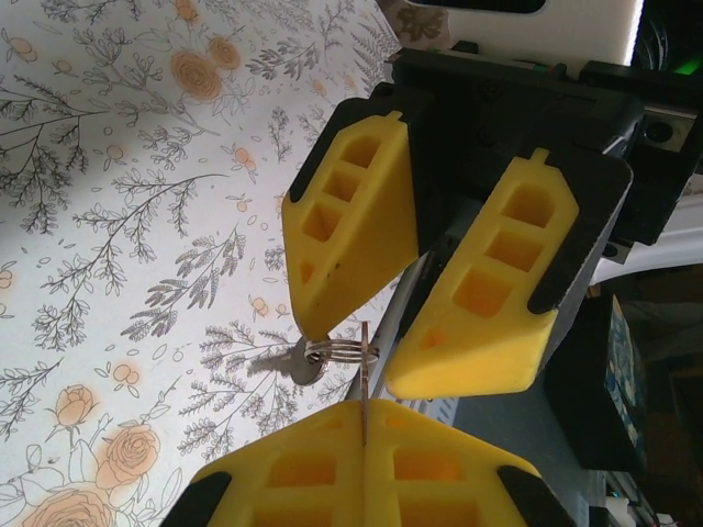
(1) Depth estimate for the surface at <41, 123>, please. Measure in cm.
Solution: About 23 centimeters from the camera.
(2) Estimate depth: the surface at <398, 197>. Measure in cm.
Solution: Close to 13 centimeters.
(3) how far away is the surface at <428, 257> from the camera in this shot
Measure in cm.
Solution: I'd say 48 centimeters.
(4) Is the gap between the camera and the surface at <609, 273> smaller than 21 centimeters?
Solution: no
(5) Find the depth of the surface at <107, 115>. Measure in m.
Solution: Around 0.26 meters.
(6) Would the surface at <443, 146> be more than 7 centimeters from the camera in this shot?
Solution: yes
